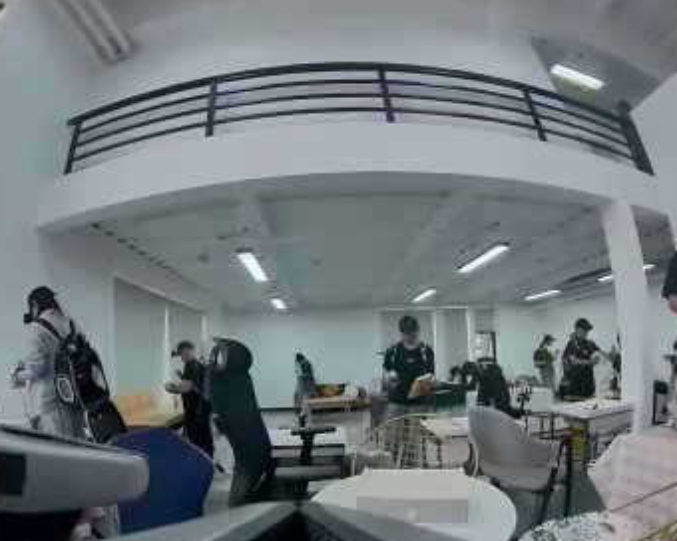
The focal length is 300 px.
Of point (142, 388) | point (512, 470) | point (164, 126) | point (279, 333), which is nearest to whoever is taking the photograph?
point (512, 470)

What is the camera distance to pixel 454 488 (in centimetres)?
50.2

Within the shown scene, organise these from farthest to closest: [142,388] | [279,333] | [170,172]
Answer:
[279,333]
[142,388]
[170,172]

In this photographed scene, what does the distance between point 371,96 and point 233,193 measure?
1.513m

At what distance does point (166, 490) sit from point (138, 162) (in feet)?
8.019

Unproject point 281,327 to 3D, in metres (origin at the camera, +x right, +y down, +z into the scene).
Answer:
(-1.065, 1.042, 5.509)

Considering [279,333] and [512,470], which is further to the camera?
[279,333]

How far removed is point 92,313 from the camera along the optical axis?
2744 mm

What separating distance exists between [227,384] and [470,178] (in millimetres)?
2270

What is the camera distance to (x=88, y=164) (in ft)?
8.071

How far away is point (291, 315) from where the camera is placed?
5573 millimetres

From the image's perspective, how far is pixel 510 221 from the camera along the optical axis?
3.704 meters

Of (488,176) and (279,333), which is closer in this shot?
(488,176)

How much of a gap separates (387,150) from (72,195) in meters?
2.618

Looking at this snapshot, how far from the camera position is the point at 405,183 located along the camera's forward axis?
2432mm

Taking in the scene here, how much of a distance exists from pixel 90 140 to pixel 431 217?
3740 mm

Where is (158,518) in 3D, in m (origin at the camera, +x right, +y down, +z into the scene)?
(-0.581, 0.764, 0.635)

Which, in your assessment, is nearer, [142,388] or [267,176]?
[267,176]

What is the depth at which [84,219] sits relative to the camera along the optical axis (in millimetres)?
2186

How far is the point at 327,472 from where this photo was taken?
865 millimetres

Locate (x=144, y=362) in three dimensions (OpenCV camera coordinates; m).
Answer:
(-2.817, 1.212, 3.665)

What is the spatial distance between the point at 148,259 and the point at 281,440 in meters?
3.572

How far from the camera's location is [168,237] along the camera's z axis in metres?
3.503
